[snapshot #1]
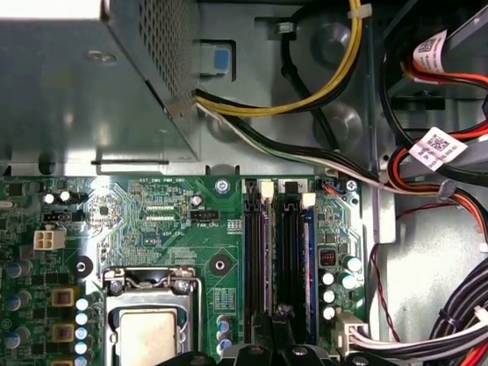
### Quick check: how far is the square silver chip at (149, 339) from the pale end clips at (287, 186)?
approx 10.9 centimeters

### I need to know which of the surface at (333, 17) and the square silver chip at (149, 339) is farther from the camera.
I'd go with the surface at (333, 17).

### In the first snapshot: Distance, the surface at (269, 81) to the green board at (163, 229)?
That's roughly 10.8 centimeters.

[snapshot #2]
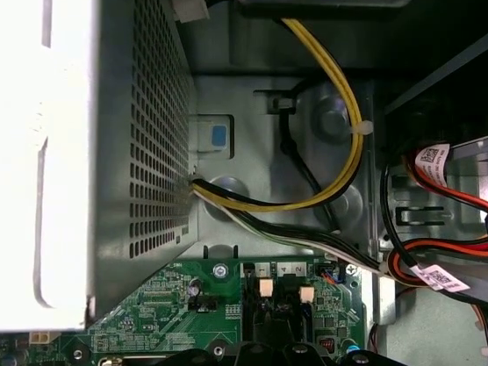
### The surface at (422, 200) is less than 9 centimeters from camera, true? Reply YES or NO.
NO

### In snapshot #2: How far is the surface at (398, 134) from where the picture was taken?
Around 17.6 centimeters.

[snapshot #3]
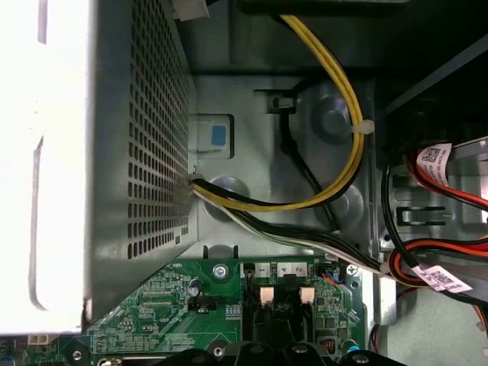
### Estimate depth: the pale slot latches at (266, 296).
It's about 17.4 centimeters away.

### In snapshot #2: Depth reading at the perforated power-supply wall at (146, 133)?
About 8.5 centimeters from the camera.

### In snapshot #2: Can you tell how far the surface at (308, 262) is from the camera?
19.4 centimeters from the camera.

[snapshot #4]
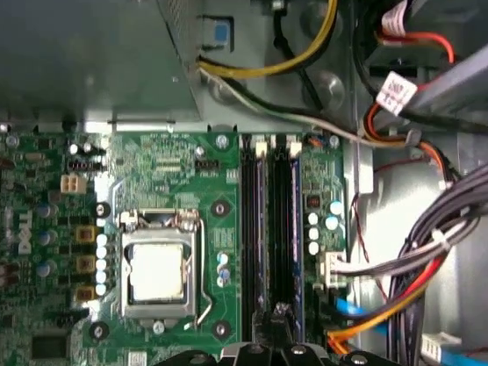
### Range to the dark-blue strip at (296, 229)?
Close to 20.3 centimeters.

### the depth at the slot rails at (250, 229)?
The slot rails at (250, 229) sits about 21.8 centimeters away.

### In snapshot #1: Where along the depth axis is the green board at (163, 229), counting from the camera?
I'd say 19.2 centimeters.

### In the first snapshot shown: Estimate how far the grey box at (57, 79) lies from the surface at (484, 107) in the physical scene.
Around 15.2 centimeters, point to point.

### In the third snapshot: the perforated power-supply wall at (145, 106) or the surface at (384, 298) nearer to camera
The perforated power-supply wall at (145, 106) sits closer.

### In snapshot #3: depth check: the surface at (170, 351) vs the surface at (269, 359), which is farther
My answer is the surface at (170, 351).

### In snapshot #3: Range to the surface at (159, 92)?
The camera is 10.2 centimeters from the surface at (159, 92).

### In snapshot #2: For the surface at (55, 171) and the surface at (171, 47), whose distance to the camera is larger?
It's the surface at (171, 47).

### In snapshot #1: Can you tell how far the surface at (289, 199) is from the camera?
About 18.8 centimeters.

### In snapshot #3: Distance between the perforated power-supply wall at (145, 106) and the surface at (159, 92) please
Looks like 1.6 centimeters.

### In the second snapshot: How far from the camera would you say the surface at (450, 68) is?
Approximately 14.2 centimeters.

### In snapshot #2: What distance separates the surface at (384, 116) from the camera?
Its depth is about 20.7 centimeters.

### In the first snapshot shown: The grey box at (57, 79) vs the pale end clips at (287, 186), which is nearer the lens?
The grey box is nearer the lens.

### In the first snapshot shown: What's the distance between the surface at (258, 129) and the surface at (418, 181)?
That's roughly 9.3 centimeters.

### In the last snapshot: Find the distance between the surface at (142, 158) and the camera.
22.4 centimeters.

